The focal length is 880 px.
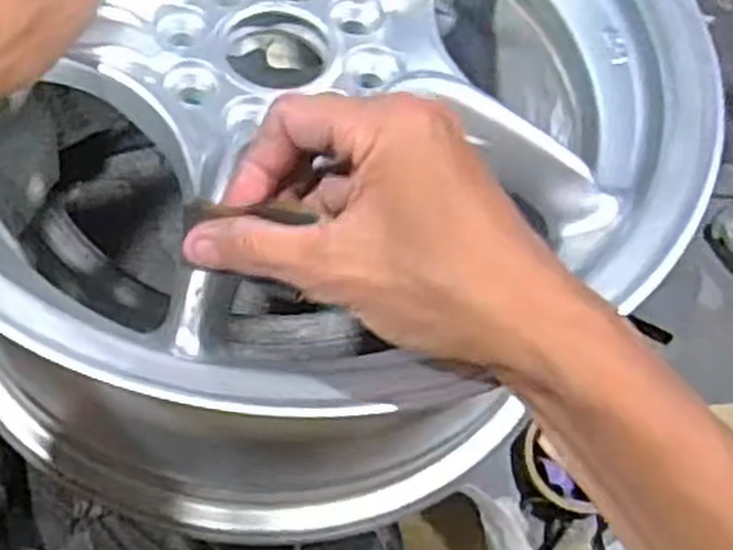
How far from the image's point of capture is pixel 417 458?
0.495m

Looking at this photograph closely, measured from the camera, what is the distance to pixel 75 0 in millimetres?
371

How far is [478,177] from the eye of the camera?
314 millimetres

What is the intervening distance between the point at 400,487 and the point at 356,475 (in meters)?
0.030

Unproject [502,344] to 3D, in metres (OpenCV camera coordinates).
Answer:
(0.042, 0.022, 0.293)

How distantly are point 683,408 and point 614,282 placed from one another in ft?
0.335

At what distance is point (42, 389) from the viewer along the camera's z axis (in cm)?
45.5

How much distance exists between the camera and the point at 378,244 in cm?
30.1

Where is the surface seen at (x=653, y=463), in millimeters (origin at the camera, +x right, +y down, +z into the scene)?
(86, 57, 288)

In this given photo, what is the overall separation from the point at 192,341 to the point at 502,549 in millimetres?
385

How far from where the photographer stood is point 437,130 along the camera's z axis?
304 millimetres

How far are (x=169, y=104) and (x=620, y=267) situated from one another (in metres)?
0.212

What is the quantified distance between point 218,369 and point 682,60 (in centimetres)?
27.7

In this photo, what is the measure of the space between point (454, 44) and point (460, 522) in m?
0.344

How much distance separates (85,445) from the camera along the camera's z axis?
0.463 meters

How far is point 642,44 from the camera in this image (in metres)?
0.469

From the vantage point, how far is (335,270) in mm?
306

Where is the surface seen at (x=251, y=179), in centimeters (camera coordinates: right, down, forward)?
(-4.5, -3.7, 33.2)
